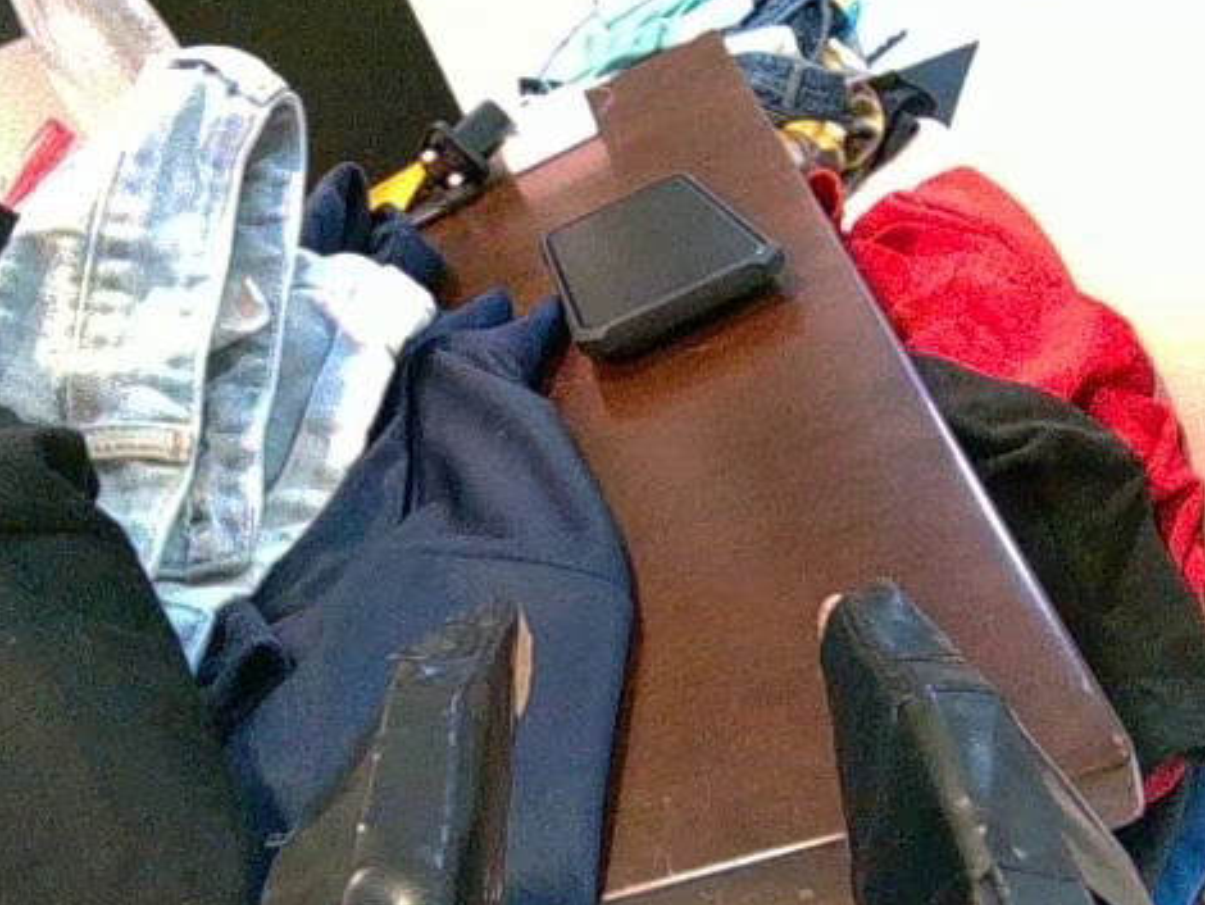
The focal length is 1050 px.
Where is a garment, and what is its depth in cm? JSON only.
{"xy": [155, 316], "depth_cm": 30.0}
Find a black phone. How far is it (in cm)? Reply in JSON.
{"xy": [662, 257], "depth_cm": 37.4}
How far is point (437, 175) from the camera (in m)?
0.630
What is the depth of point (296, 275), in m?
0.350
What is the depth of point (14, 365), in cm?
29.1
